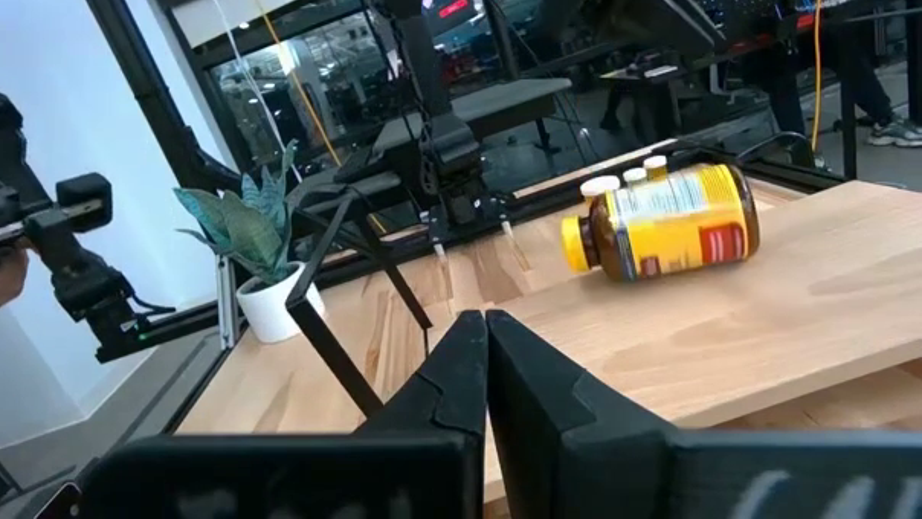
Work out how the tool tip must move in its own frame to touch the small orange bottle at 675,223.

Right: 15.7 cm, down: 5.8 cm and forward: 24.8 cm.

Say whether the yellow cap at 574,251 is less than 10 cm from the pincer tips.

No.

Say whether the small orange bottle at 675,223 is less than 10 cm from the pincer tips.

No.

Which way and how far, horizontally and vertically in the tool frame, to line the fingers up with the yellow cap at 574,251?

Right: 9.7 cm and down: 9.7 cm.

